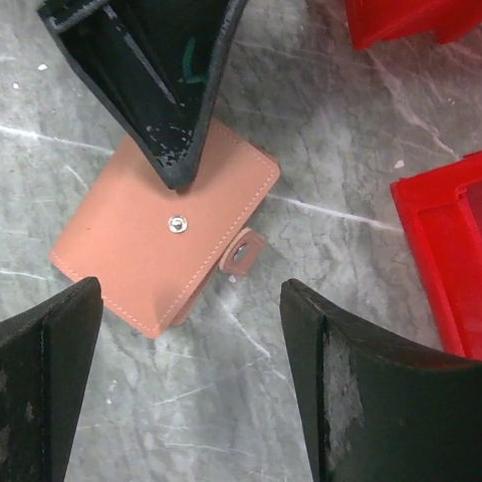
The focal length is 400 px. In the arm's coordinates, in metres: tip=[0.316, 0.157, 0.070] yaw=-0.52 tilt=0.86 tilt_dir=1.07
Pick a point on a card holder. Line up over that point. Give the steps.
Card holder: at (154, 243)
Where the gripper would land: (201, 271)
Offset right in the image ≈ -0.023 m
Offset up in the image ≈ 0.014 m
Image right, in the arm's axes = (cos(yaw), sin(yaw)) = (cos(-0.52), sin(-0.52)) = (0.868, -0.497)
Image up, in the arm's axes = (-sin(yaw), cos(yaw)) = (0.497, 0.868)
Move = offset right · image right + offset up · image up = -0.023 · (0.868, -0.497) + 0.014 · (0.497, 0.868) = (-0.013, 0.024) m
New position = tip + move = (0.316, 0.157) + (-0.013, 0.024) = (0.303, 0.181) m
Length of the move = √((-0.013)² + 0.024²) = 0.027 m
Lined up before the move (within 0.02 m)? 0.027 ≥ 0.02, so no
